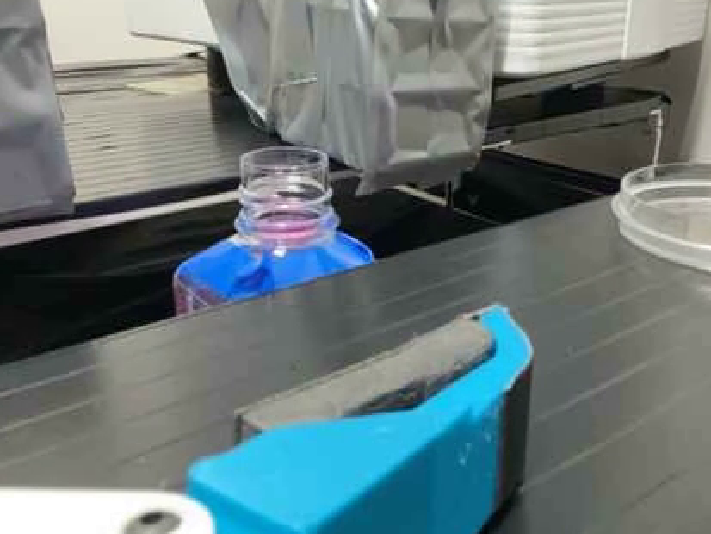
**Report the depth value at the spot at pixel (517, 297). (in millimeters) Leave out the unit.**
253

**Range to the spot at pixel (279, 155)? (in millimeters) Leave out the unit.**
306

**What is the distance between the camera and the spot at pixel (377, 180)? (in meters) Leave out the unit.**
0.403

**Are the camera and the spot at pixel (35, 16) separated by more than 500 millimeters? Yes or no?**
no

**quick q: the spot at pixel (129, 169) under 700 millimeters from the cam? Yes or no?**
yes

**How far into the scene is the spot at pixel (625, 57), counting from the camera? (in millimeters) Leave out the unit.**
531

